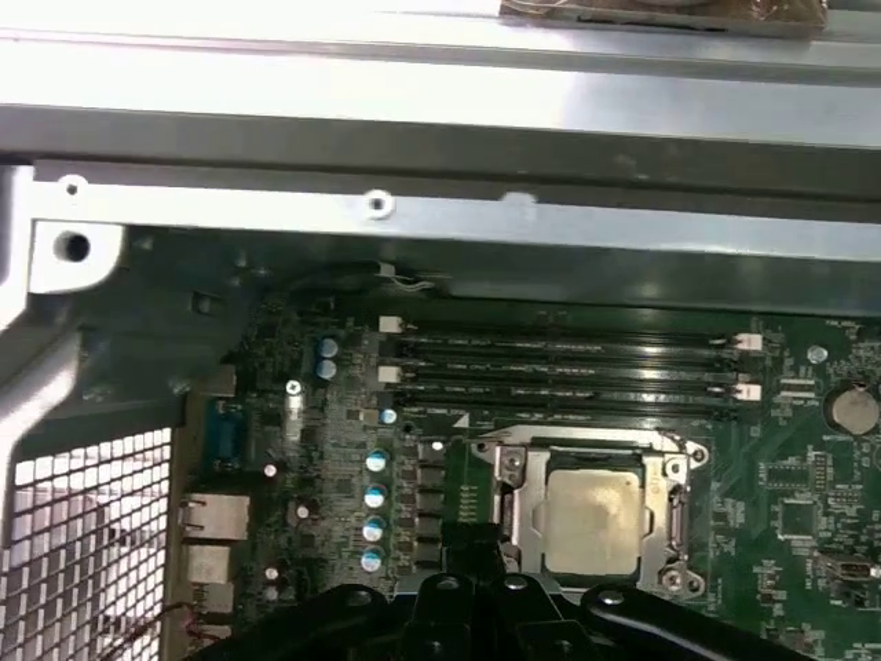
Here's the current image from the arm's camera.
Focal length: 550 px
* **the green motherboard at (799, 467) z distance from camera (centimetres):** 23.6
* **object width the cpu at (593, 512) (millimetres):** 41
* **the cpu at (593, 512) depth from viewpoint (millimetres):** 226
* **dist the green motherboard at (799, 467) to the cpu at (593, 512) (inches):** 3.7
